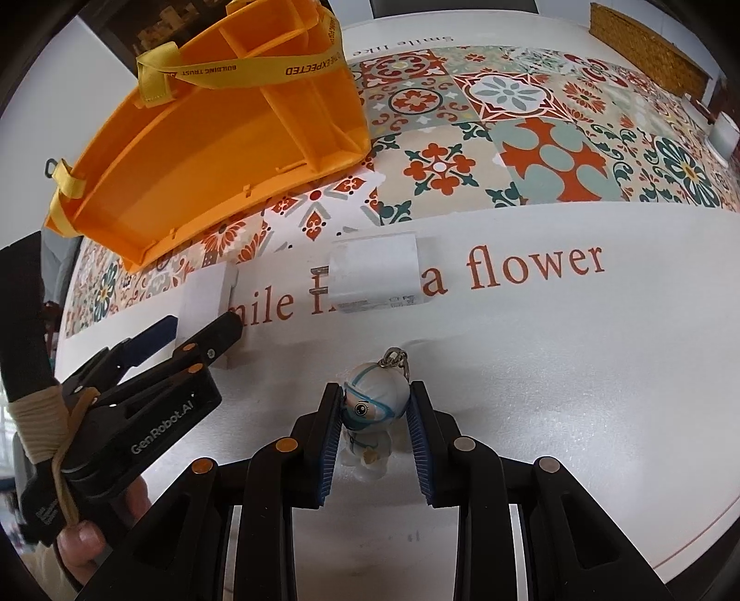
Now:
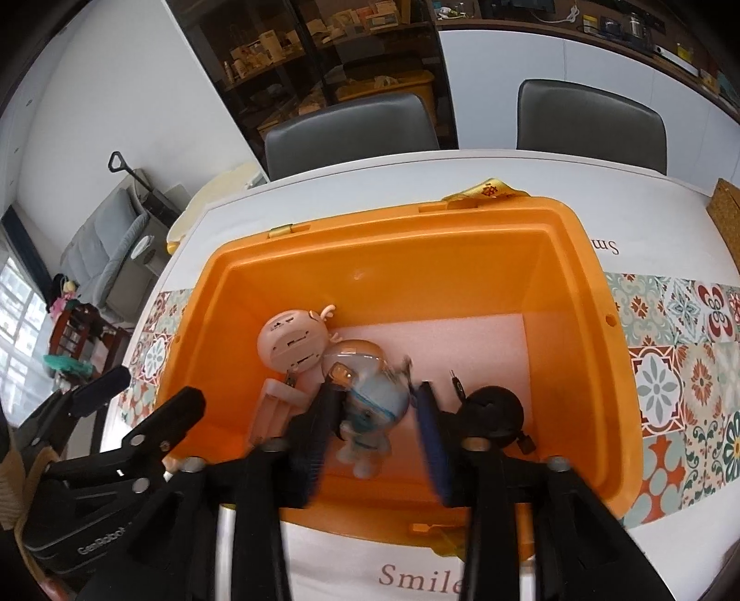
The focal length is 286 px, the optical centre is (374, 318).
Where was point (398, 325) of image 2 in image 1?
hidden
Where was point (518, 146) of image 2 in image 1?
[375, 18]
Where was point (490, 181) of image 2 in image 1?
out of view
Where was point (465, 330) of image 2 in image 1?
hidden
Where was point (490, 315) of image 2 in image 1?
hidden
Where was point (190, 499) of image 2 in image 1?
on the gripper
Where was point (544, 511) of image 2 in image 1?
on the gripper
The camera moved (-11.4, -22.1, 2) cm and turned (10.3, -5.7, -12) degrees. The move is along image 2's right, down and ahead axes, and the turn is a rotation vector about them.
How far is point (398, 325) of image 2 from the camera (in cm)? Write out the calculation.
Match in image 1: hidden, so can't triangulate
Estimated depth ≈ 28.7 cm
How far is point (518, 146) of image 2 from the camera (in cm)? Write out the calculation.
Match in image 1: (375, 18)
Lens distortion: too large to triangulate
Estimated depth ≈ 43.6 cm
